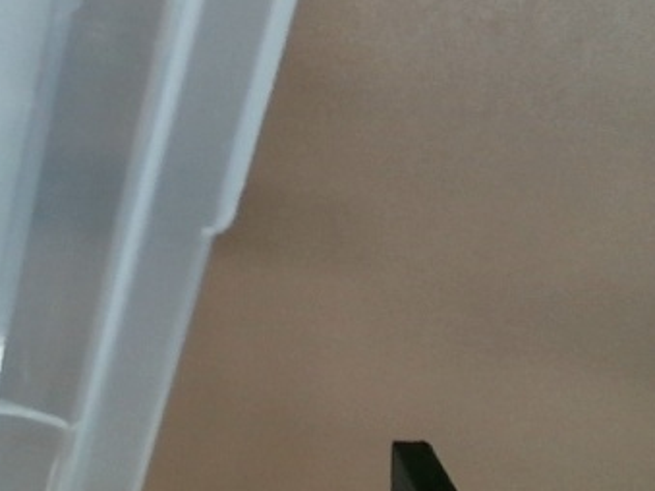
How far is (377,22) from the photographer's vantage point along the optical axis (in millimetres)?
289

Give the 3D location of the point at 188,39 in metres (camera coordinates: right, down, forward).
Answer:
(-0.050, -0.074, 0.259)

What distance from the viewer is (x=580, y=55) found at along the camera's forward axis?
0.978 feet

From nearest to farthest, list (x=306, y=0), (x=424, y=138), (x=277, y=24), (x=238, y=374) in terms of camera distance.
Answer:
(x=277, y=24)
(x=306, y=0)
(x=424, y=138)
(x=238, y=374)

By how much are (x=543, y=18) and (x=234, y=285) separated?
0.537ft

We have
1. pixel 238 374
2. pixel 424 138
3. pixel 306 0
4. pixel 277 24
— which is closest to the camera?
pixel 277 24

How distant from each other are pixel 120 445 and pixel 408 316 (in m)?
0.14

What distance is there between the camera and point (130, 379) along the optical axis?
12.53 inches

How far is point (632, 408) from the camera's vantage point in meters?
0.35

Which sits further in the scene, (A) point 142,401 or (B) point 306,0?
(A) point 142,401

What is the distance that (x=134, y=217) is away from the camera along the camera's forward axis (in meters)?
0.29

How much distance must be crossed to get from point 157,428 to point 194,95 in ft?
0.53

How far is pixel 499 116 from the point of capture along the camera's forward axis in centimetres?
30.5

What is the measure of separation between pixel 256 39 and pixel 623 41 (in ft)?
0.47

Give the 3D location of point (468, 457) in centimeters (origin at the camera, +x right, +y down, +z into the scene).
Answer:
(6.2, 9.5, 35.9)

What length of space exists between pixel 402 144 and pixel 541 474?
16.9cm

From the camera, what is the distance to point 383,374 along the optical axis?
1.124ft

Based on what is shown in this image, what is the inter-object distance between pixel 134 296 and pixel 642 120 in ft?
0.70

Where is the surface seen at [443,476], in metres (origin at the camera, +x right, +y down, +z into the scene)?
(0.019, 0.040, 0.137)

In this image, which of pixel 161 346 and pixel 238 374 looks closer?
pixel 161 346

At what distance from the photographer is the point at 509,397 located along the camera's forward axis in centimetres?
34.9

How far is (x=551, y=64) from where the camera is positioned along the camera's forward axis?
299mm

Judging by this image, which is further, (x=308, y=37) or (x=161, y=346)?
(x=161, y=346)
